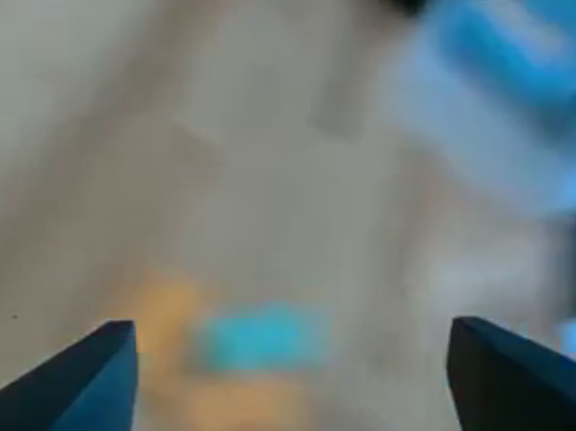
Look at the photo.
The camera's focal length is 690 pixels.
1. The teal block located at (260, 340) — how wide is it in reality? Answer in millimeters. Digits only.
33
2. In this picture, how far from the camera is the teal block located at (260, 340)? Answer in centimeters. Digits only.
35.7
